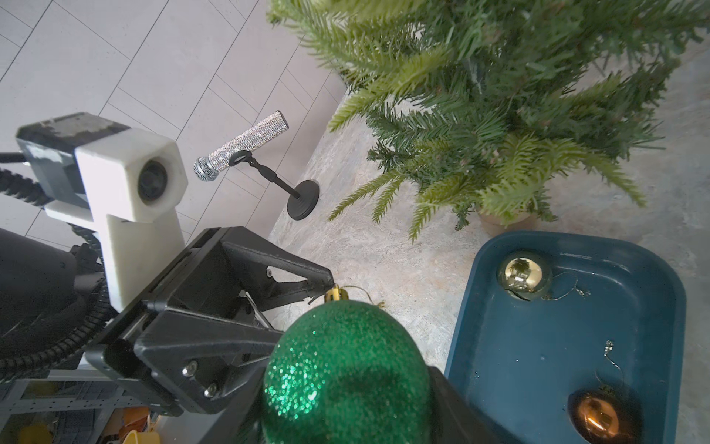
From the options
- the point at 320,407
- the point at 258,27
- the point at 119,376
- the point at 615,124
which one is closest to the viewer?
the point at 320,407

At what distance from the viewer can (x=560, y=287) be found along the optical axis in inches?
12.20

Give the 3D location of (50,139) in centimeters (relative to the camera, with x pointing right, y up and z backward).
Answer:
(-12.4, 3.8, -10.5)

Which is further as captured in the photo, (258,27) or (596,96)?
(258,27)

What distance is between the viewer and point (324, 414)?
74 millimetres

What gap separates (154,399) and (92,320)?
0.227 feet

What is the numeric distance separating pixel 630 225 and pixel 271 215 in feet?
2.594

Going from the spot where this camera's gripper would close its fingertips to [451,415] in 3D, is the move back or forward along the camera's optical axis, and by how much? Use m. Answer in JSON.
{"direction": "back", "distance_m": 0.025}

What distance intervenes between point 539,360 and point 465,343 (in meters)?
0.085

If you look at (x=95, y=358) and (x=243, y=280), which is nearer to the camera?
(x=95, y=358)

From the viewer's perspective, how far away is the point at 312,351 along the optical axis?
0.082 metres

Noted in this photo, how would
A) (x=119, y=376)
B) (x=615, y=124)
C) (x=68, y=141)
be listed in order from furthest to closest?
(x=615, y=124) > (x=119, y=376) > (x=68, y=141)

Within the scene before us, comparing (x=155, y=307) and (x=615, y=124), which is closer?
(x=155, y=307)

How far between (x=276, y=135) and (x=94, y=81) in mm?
367

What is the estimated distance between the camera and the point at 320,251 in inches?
23.67

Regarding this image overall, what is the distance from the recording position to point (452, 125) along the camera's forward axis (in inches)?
7.79

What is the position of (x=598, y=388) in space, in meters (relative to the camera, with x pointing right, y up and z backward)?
(0.270, -0.150, -0.262)

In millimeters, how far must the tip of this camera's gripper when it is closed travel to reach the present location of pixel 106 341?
123

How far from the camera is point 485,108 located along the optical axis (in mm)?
170

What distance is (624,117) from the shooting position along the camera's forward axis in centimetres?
15.4

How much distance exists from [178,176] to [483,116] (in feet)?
0.647

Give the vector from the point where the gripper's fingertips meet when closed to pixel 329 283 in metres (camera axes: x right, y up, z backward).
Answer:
(-0.010, 0.020, -0.073)

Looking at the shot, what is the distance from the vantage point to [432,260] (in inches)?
16.75

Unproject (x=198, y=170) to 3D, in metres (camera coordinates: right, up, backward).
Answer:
(-0.321, 0.135, -0.547)

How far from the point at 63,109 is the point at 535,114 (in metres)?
0.764

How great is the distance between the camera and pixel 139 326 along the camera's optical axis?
0.131 meters

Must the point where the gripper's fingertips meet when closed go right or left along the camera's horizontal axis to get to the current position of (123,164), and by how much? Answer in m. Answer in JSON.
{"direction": "left", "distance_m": 0.093}
